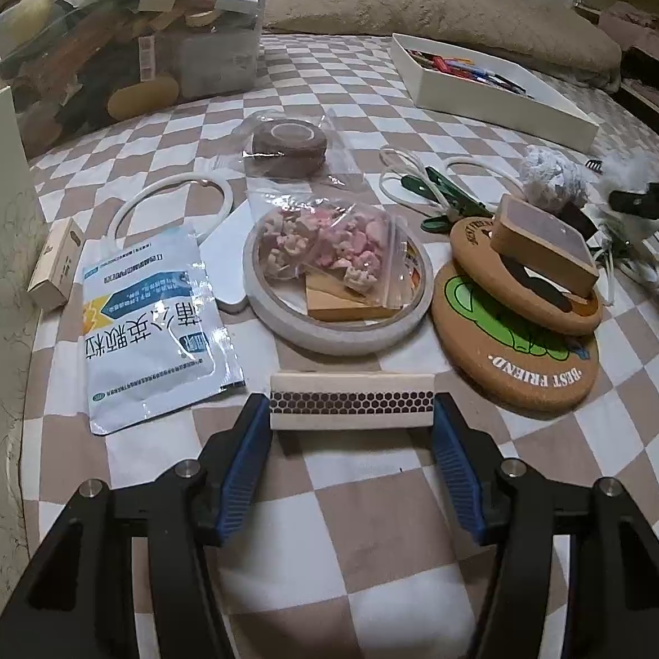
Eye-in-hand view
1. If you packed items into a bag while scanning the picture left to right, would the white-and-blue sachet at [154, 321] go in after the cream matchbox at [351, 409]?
No.
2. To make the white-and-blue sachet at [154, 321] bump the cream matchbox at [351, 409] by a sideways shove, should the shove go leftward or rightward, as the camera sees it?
Rightward.
